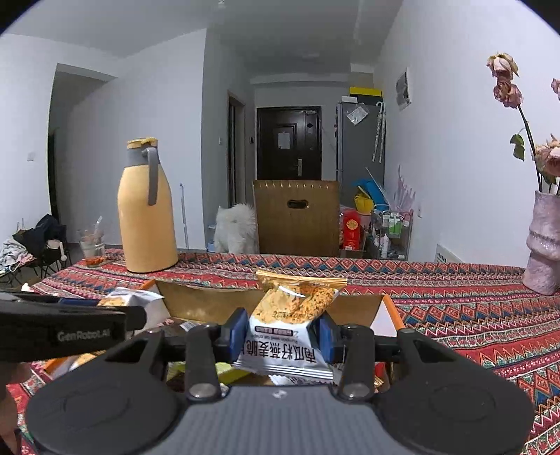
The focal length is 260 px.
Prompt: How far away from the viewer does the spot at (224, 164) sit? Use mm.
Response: 3225 millimetres

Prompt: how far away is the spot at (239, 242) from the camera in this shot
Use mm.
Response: 2115 millimetres

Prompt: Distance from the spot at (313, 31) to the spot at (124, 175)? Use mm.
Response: 3090 millimetres

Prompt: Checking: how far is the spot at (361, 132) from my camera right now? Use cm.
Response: 262.2 centimetres

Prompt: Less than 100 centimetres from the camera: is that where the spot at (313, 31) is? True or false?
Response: False

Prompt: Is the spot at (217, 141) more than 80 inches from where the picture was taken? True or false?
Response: True

